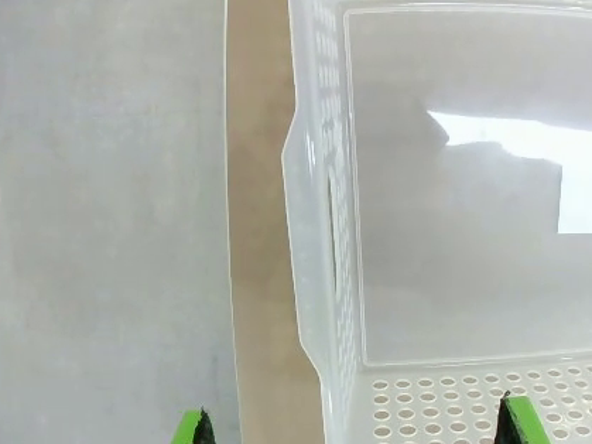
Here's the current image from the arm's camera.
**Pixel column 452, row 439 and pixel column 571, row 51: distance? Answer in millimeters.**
roughly 192 millimeters

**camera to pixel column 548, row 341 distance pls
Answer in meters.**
roughly 0.251 meters

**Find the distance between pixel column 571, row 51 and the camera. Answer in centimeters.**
roughly 21.1 centimeters

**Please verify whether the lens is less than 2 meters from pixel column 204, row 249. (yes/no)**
yes

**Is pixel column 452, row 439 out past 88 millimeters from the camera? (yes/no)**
yes

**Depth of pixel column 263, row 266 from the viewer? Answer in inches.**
roughly 10.3 inches

